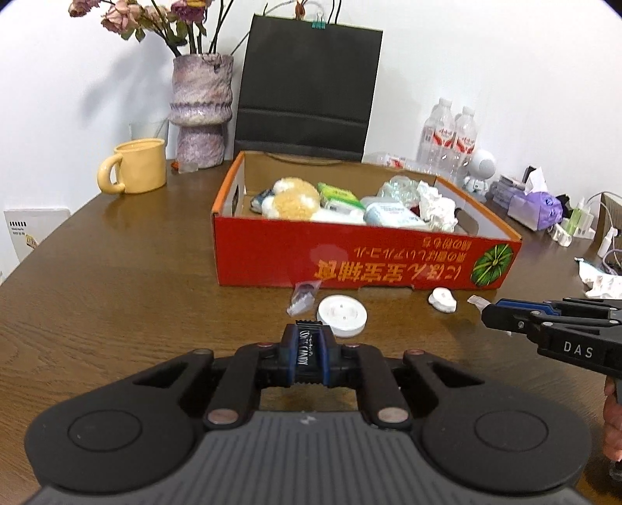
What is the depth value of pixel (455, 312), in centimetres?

26.5

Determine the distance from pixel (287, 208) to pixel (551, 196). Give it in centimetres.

69.8

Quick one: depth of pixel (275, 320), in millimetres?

232

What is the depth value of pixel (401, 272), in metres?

0.269

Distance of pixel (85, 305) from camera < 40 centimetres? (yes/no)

Yes.

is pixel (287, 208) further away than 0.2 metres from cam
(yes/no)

Yes.

